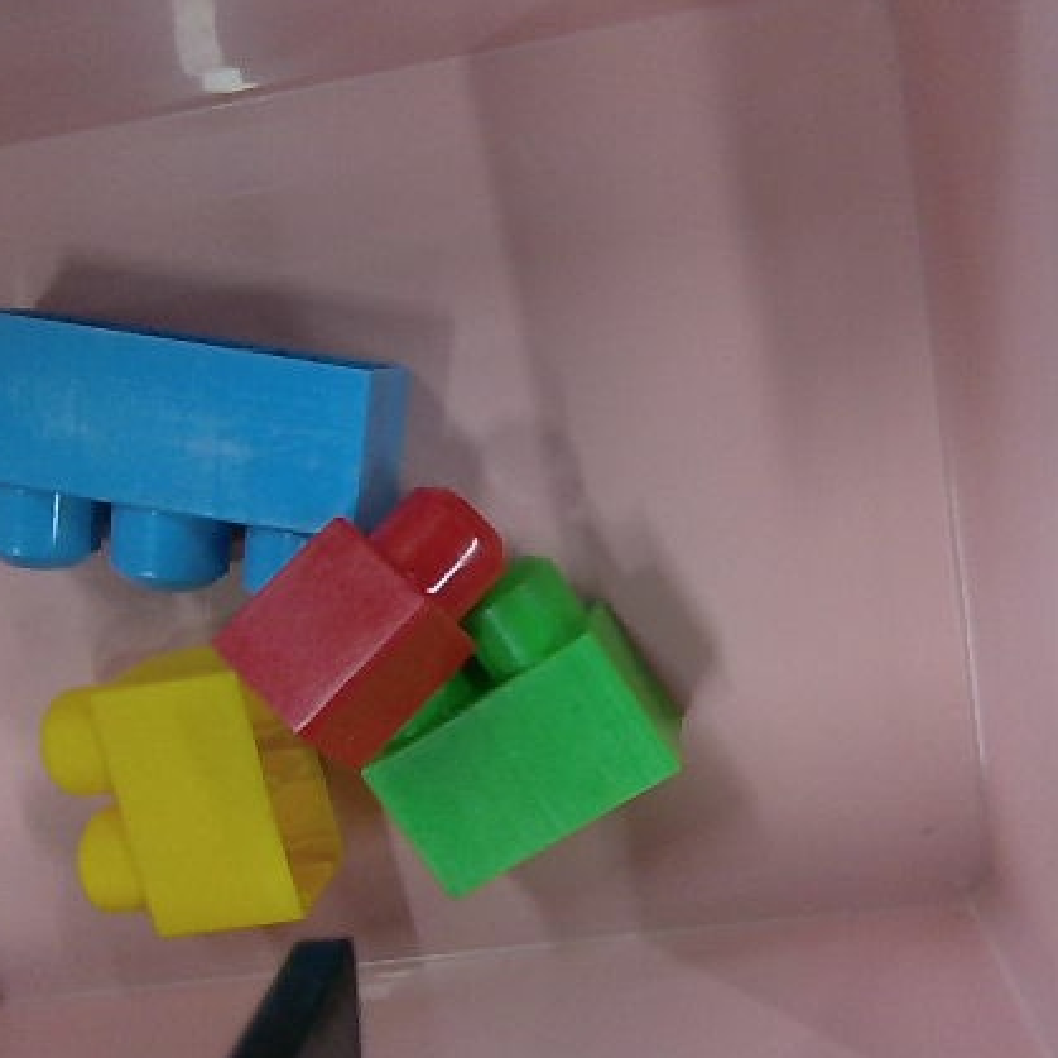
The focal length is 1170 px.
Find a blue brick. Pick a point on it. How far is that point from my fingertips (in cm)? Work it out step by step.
Where the fingertips would meet: pixel (707, 960), depth ≈ 16.0 cm
Blue brick: pixel (188, 438), depth ≈ 25.5 cm
Ahead = object depth - fingertip depth = 25.5 - 16.0 = 9.5 cm
Right of the fingertips ≈ -10.6 cm
Down from the fingertips ≈ -7.9 cm
Total distance = sqrt(ahead^2 + right^2 + down^2) = sqrt(9.5^2 + (-10.6)^2 + (-7.9)^2) = 16.3 cm
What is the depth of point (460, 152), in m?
0.27
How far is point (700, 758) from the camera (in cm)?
29.6
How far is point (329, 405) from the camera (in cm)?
25.3
